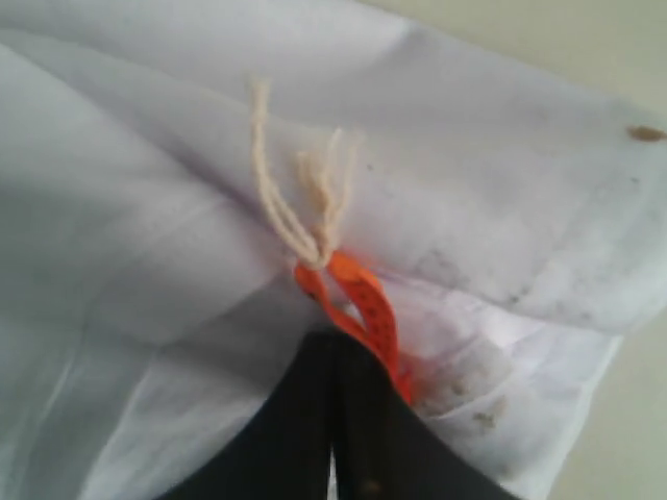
Give me the direct distance from the surface at (24, 28) to the surface at (181, 108). [cm] Round it. Answer in a sentence.
Answer:
distance from the surface at (24, 28) to the surface at (181, 108) is roughly 3 cm
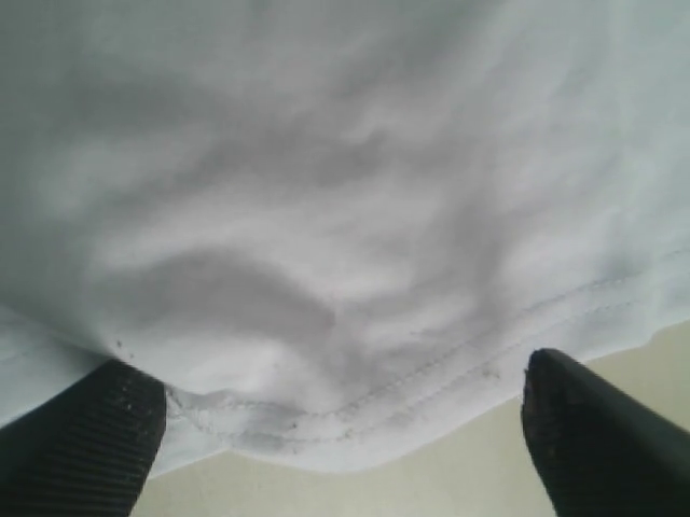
Give me the direct distance from the surface at (208, 18) to the surface at (341, 396). [cm] Round it. Answer in a sentence.
Answer:
distance from the surface at (208, 18) to the surface at (341, 396) is roughly 9 cm
